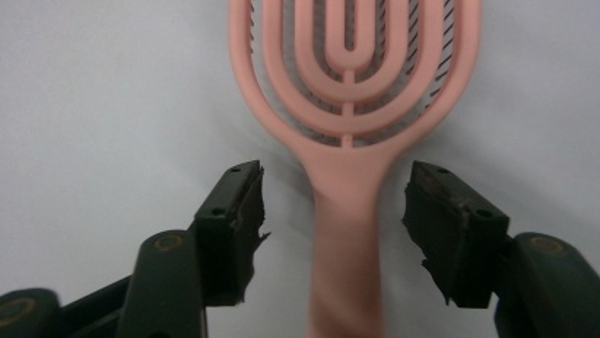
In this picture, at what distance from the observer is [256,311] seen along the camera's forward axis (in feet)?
0.41

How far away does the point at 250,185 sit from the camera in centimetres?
8.6

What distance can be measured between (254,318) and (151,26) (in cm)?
12.7

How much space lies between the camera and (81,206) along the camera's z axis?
5.18 inches

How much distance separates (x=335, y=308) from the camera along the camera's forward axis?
0.10m

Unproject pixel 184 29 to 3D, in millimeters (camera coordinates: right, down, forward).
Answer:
(-48, -58, 131)

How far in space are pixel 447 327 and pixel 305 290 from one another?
56mm

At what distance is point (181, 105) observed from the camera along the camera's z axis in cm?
13.0

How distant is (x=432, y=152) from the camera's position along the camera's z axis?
12.3 centimetres

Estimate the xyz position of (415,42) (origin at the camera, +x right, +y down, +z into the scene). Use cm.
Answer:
(3.8, -4.1, 10.2)

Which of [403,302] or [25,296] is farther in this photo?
[403,302]

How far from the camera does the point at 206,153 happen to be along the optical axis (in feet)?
0.42

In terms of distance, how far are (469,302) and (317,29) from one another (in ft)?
0.29

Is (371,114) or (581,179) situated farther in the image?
(581,179)

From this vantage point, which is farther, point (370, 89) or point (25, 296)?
point (370, 89)

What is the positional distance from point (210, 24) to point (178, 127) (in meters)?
0.04

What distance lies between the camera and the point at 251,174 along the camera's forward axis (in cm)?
9.0

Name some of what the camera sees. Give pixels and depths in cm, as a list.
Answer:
- brush handle (345,213): 10.1 cm
